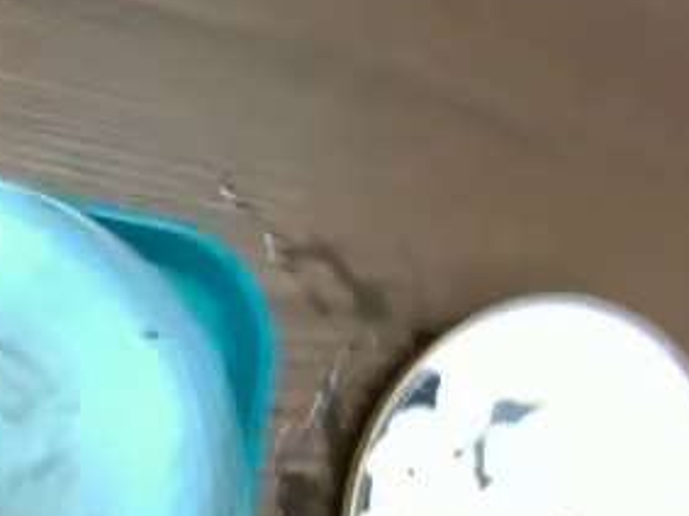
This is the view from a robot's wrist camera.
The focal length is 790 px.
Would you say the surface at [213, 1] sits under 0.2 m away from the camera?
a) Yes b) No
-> b
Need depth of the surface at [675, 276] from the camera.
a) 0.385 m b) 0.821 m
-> a
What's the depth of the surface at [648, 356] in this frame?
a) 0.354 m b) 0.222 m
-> a
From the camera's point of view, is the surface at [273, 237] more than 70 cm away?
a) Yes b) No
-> b
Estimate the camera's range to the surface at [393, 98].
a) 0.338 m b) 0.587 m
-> a
